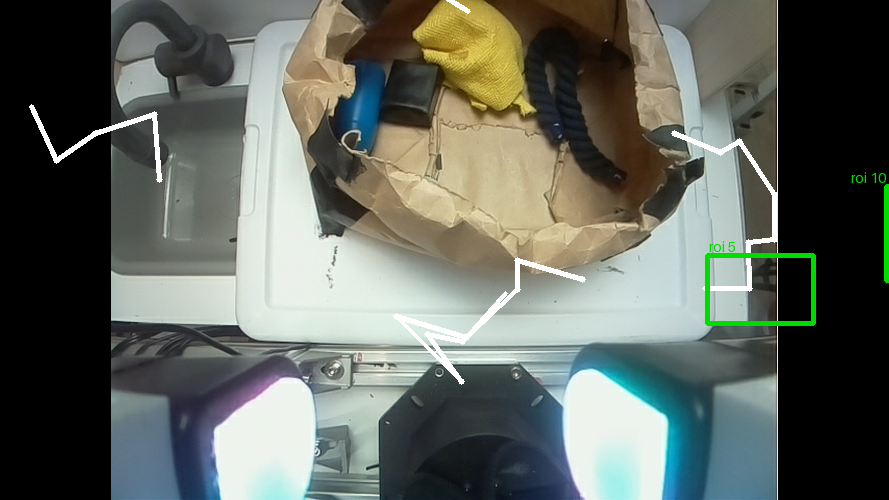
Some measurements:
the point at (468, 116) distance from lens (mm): 290
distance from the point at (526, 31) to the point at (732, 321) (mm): 316
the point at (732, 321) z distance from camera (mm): 285
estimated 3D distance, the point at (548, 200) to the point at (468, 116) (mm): 98
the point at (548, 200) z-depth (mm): 281
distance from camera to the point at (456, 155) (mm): 286
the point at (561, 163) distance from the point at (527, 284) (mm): 105
